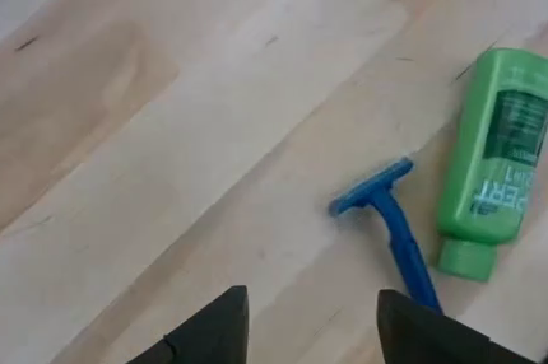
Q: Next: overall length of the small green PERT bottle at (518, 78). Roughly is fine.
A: Around 10 cm
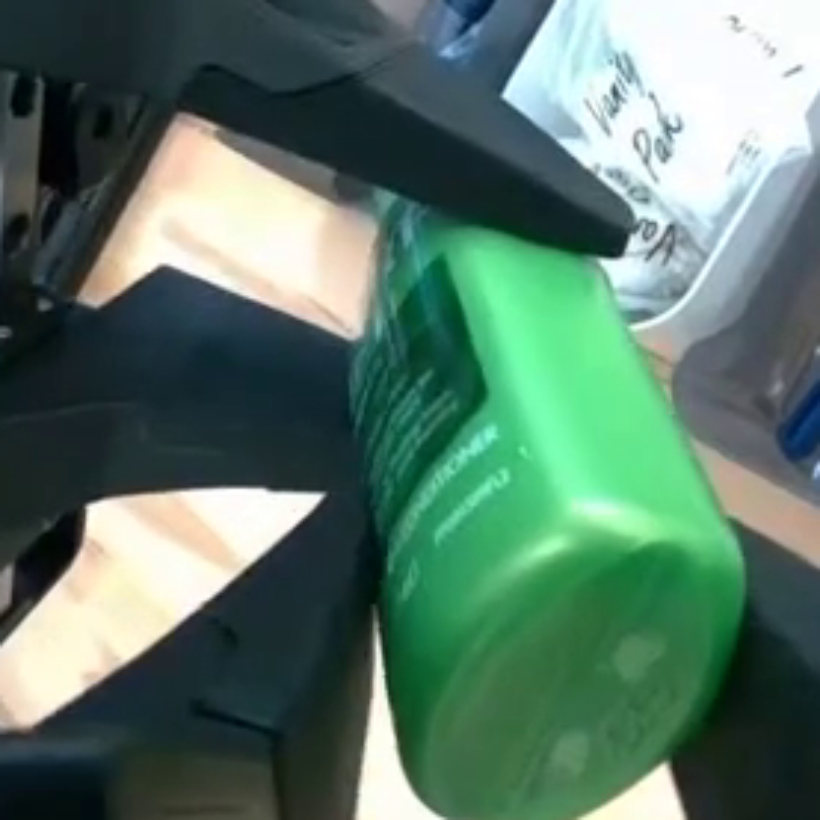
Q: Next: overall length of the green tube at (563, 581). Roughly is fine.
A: Around 6 cm
